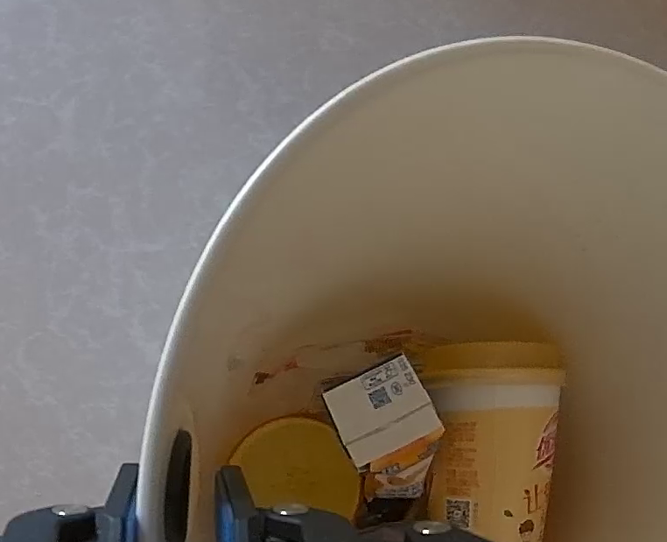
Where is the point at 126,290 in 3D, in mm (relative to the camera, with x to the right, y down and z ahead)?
(-119, 10, 364)

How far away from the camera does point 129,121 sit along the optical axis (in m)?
0.396

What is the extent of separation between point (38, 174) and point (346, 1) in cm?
24.7

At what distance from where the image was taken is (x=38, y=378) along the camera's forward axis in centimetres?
34.2

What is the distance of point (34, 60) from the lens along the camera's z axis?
40.0 cm

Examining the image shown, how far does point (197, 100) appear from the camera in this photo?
40.5 centimetres

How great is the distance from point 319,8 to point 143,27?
0.404 feet

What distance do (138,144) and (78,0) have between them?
135 millimetres

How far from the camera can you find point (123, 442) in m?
0.341

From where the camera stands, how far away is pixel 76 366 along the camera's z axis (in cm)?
34.8

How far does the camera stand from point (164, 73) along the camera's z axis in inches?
16.08

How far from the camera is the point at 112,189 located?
38.1 centimetres

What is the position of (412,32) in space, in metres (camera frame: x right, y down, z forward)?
(0.062, -0.170, 0.447)

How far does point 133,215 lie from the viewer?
1.239ft

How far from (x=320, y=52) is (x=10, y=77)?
0.695ft

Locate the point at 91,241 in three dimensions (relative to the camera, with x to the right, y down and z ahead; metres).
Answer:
(-0.143, -0.019, 0.370)

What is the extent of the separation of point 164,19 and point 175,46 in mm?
26
